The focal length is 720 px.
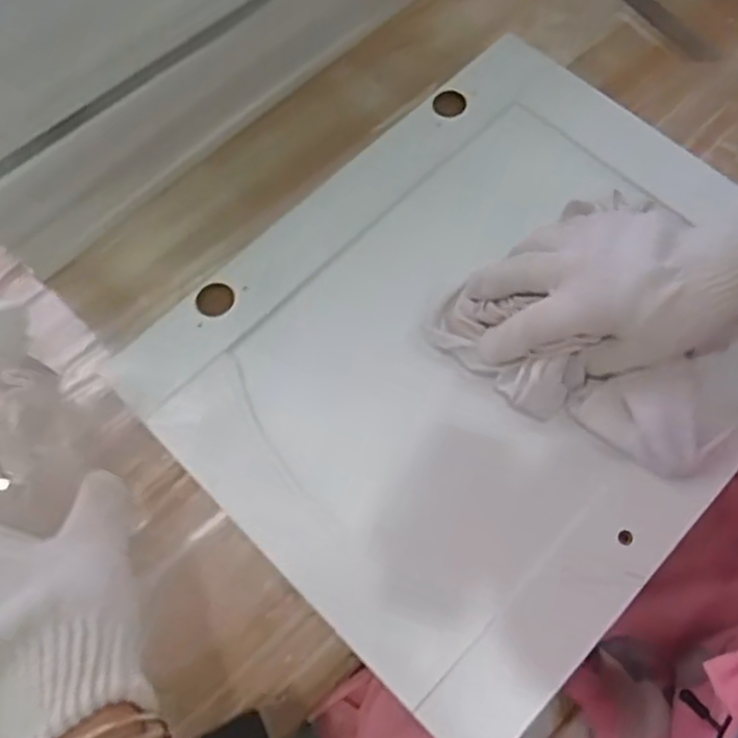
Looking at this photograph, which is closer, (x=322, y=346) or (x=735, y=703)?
(x=735, y=703)

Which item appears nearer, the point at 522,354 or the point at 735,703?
the point at 735,703

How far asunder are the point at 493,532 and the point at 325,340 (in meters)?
0.167

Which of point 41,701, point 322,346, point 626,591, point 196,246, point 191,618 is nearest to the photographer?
point 41,701

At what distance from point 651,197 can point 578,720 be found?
1.124ft

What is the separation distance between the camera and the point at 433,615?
1.330ft

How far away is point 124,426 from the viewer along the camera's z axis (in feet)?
1.638

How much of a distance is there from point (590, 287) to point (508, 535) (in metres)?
0.151

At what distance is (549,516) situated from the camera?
1.359 feet

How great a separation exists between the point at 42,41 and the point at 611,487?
1.358 feet

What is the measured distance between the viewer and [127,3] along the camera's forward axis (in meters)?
0.457

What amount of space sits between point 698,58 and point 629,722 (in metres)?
0.482

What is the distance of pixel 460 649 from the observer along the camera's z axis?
15.62 inches

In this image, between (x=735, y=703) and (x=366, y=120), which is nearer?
(x=735, y=703)

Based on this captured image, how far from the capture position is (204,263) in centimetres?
54.0

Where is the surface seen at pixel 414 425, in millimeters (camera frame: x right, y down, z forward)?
(31, 35, 454)

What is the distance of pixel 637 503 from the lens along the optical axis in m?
0.402

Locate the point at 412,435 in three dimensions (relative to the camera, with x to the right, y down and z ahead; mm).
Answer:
(29, 42, 450)

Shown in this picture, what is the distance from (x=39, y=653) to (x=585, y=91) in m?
0.477

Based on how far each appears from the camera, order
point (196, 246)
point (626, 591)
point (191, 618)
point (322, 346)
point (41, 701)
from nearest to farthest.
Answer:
point (41, 701) → point (626, 591) → point (191, 618) → point (322, 346) → point (196, 246)

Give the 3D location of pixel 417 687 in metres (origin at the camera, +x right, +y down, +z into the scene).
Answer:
(0.028, 0.172, 0.391)

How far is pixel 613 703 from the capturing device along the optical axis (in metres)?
0.434

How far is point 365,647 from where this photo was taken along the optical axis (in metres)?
0.402
